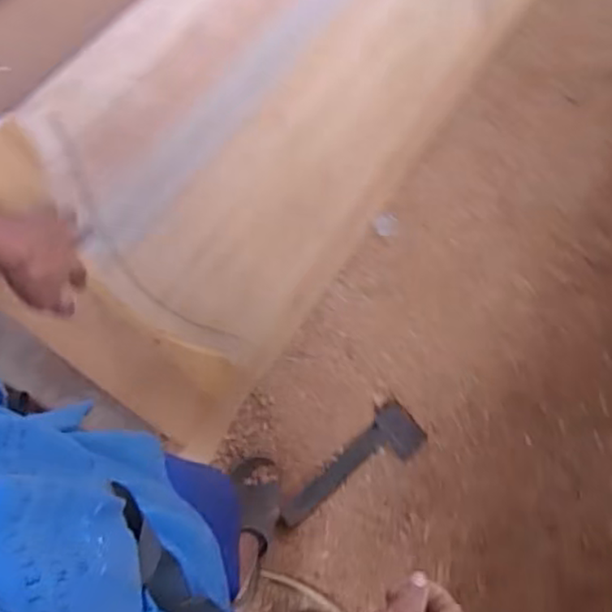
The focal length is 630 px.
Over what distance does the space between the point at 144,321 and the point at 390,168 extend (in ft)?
2.40

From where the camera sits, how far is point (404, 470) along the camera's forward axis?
4.479ft

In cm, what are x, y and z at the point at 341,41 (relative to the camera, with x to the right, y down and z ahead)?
(7.6, -54.7, 125.0)

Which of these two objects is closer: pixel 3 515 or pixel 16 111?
pixel 3 515

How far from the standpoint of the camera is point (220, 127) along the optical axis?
1095mm

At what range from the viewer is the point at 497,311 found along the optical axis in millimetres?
1409

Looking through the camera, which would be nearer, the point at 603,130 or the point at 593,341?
the point at 593,341

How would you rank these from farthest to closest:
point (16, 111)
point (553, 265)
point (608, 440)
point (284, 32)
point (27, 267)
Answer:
point (553, 265)
point (608, 440)
point (284, 32)
point (16, 111)
point (27, 267)

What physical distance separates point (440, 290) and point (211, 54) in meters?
0.74

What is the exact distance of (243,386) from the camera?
142.0cm

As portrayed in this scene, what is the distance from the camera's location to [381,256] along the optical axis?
150.0cm

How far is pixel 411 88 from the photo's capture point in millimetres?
1487

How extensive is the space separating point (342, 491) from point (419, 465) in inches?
6.82

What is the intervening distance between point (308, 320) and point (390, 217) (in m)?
0.32

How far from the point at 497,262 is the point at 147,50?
35.54 inches

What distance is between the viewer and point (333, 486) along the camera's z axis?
1.34 meters

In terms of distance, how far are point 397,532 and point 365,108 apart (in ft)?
2.98

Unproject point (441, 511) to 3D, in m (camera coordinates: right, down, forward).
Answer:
(0.289, 0.418, 1.341)

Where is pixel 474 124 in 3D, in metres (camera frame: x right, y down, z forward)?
(0.452, -0.486, 1.603)

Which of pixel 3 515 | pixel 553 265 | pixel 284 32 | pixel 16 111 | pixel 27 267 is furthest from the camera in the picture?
pixel 553 265

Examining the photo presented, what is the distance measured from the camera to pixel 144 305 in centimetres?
108.4

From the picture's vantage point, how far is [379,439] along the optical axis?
1367 mm
